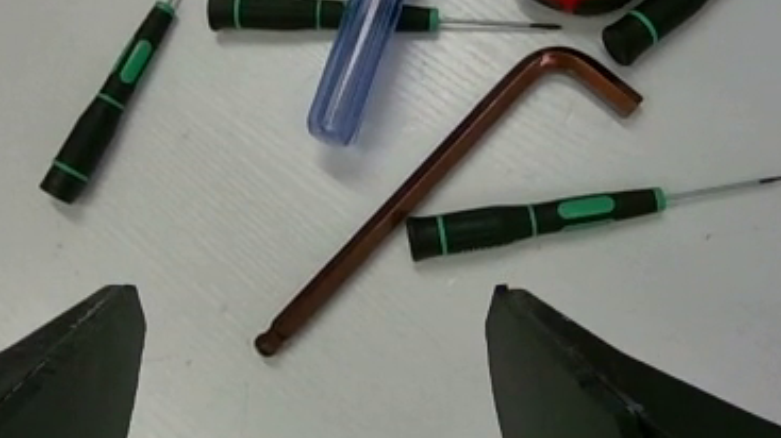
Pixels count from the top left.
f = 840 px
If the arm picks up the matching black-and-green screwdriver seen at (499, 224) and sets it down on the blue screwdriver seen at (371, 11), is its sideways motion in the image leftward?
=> yes
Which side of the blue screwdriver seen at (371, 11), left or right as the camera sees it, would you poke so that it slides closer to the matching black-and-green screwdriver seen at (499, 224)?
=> left
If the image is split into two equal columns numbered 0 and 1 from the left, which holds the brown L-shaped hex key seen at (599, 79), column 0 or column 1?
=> column 1
